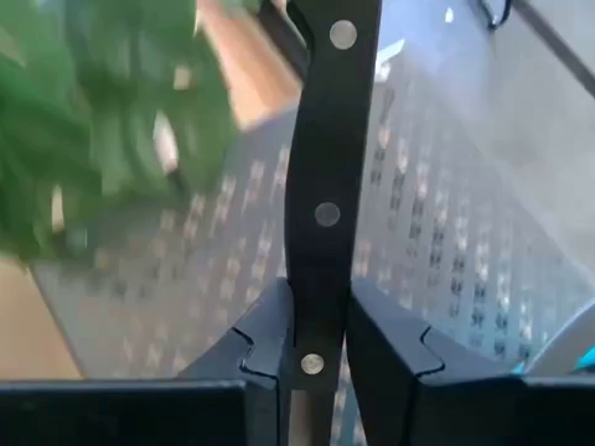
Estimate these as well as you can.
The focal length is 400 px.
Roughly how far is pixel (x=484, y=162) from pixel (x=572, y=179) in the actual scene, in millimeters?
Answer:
~1399 millimeters
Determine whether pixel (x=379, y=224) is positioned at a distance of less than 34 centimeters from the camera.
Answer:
Yes
